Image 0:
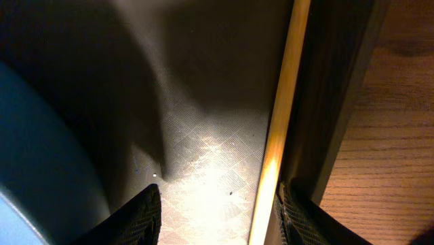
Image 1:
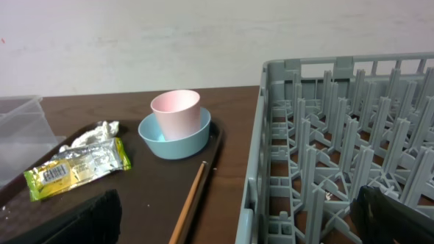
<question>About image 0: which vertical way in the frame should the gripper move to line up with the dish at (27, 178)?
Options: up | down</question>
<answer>up</answer>
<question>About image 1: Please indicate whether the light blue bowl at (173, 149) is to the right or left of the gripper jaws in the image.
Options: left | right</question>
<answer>left</answer>
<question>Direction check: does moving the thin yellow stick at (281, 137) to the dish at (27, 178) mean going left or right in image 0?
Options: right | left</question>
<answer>left</answer>
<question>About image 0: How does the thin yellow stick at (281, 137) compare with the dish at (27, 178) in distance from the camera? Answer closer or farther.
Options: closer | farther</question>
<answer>farther</answer>
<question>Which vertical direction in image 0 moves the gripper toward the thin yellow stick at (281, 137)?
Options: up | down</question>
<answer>up</answer>
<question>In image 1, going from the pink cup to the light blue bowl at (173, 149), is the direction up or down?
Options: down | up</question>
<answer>down</answer>
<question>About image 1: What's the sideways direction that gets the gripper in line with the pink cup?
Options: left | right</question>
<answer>left</answer>
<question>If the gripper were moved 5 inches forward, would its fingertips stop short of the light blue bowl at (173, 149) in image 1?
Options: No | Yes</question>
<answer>Yes</answer>
